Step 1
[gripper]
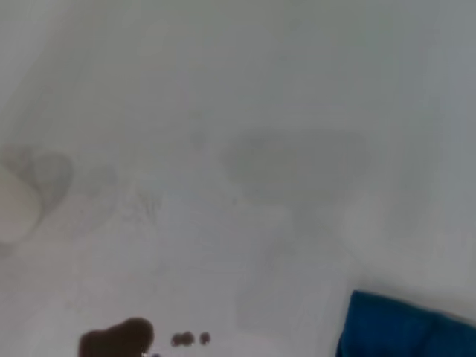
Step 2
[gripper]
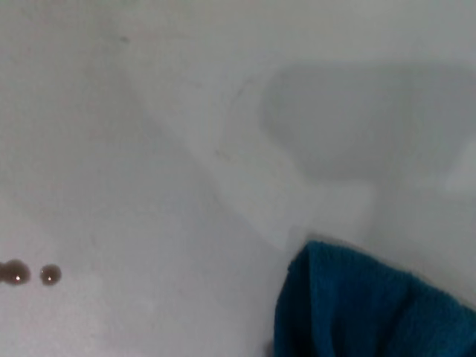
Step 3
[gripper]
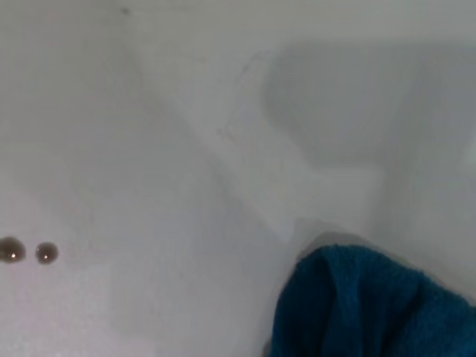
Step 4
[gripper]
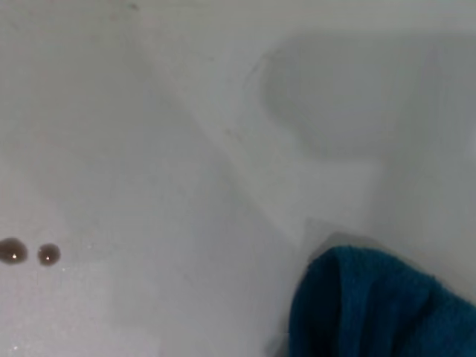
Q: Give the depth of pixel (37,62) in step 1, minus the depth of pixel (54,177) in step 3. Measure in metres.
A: 0.299
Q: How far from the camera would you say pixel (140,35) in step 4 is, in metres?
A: 0.187
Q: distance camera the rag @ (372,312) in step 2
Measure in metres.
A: 0.193
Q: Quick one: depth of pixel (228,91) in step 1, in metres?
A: 0.371
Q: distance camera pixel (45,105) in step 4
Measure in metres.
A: 0.178
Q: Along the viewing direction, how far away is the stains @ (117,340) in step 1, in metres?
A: 0.320
